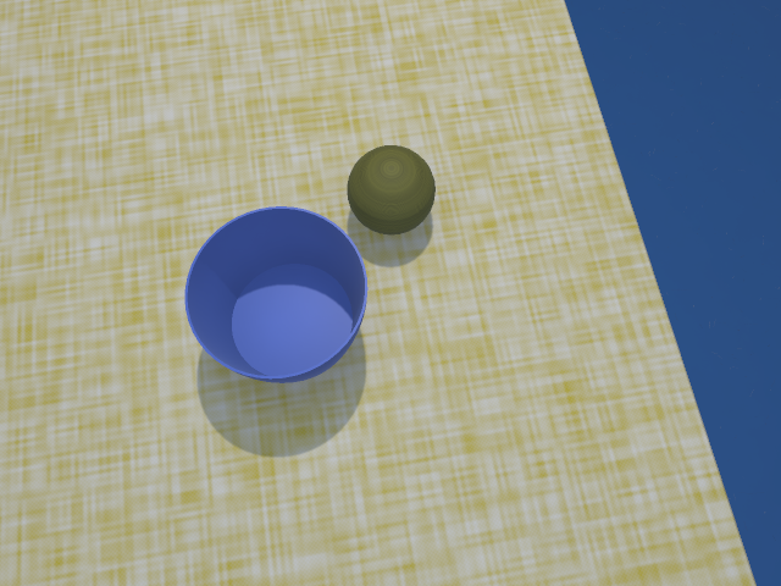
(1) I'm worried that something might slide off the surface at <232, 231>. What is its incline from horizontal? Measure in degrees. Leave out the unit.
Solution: 84
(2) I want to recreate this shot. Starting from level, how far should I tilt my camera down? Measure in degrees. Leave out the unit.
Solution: 71
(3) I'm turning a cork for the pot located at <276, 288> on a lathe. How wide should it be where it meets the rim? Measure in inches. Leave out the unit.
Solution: 4.5
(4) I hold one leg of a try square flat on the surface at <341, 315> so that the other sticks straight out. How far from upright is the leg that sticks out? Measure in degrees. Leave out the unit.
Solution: 0
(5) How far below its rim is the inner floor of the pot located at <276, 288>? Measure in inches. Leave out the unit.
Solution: 2.8
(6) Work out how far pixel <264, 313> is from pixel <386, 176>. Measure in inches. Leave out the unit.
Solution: 5.3
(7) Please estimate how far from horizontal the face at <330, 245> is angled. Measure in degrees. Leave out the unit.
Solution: 81
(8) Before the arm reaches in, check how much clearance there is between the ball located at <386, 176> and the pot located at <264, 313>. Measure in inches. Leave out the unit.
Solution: 1.3
